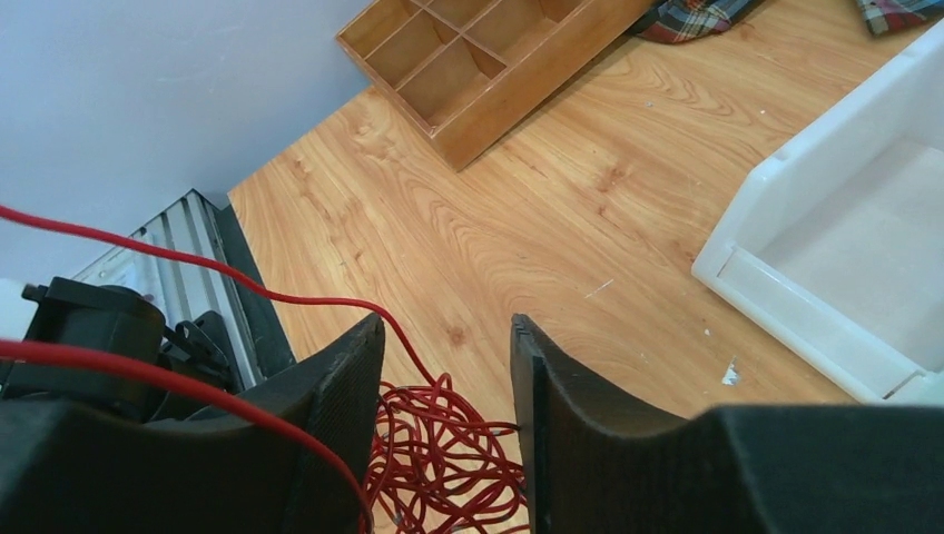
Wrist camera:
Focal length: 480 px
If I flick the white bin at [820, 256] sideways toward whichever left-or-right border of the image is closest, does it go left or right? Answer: Right.
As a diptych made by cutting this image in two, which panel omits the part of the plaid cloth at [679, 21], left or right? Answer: Left.
